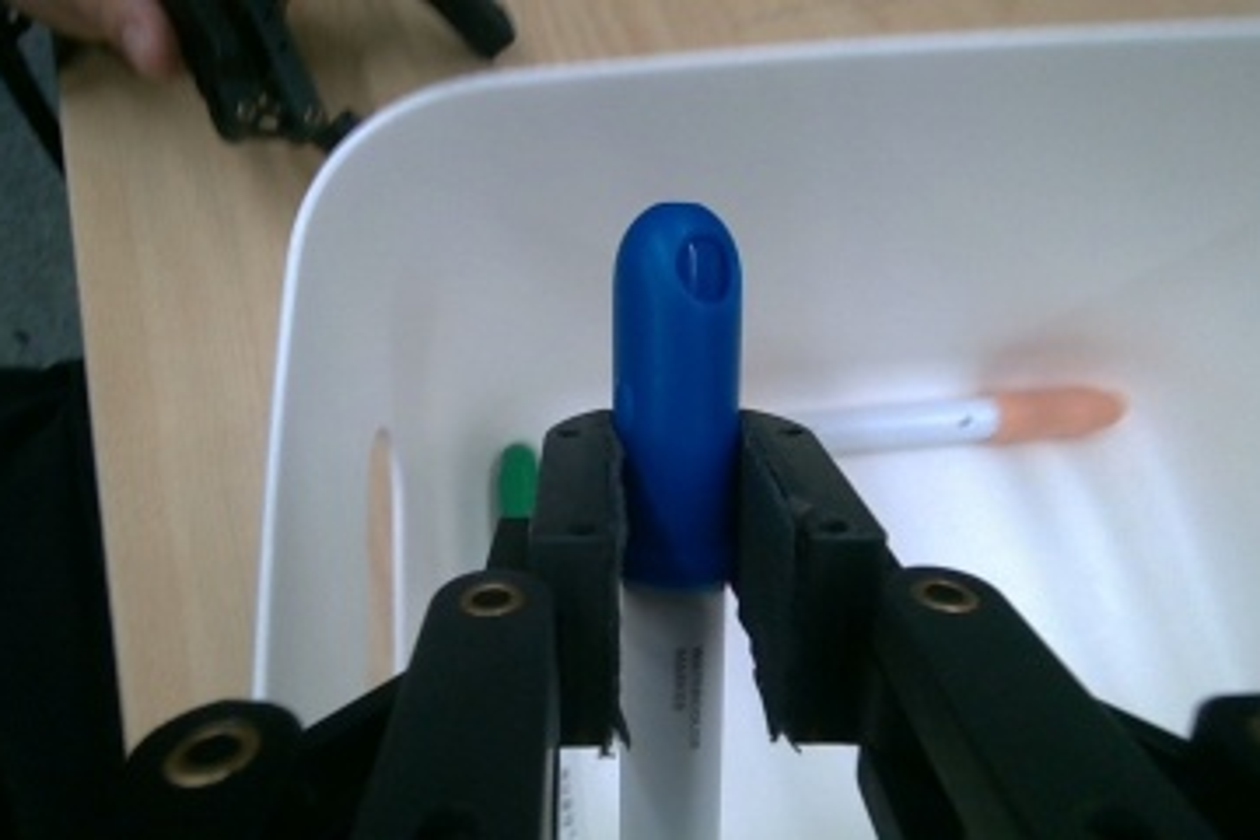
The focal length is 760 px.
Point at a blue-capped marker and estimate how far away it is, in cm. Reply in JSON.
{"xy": [677, 281], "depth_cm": 9.1}
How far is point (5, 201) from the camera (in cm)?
104.4
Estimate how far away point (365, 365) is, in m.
0.14
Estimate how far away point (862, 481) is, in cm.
25.9
